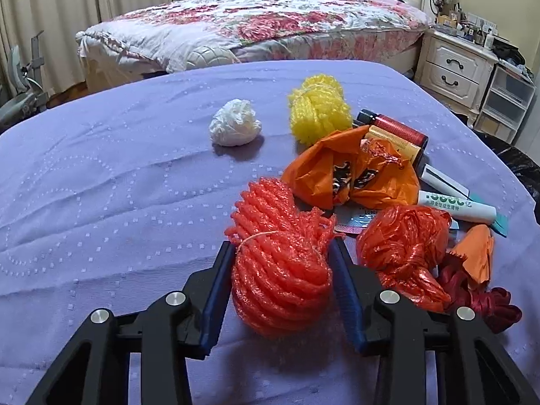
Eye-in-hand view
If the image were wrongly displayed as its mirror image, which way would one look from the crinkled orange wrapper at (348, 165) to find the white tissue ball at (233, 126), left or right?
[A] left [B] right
B
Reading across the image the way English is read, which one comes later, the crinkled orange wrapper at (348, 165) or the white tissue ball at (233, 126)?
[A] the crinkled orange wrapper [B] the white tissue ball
A
